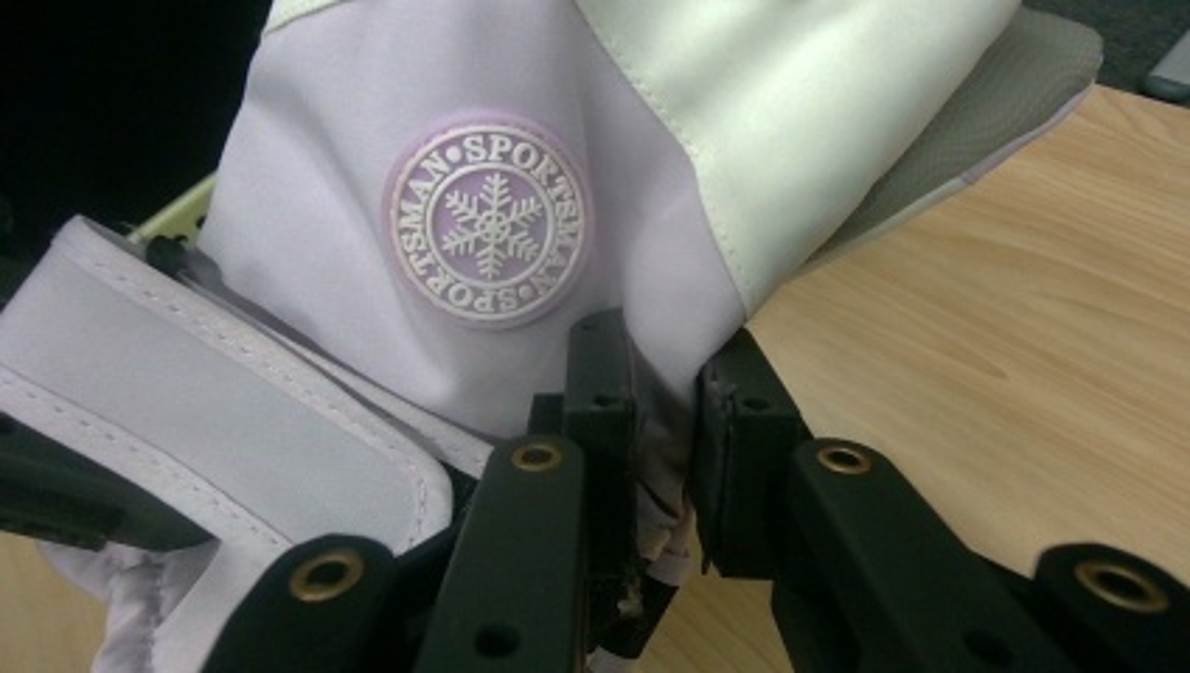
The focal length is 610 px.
[INFO] the round embossed logo seen at (489,231) width: 28 millimetres
[INFO] estimated depth of the round embossed logo seen at (489,231): 88 millimetres
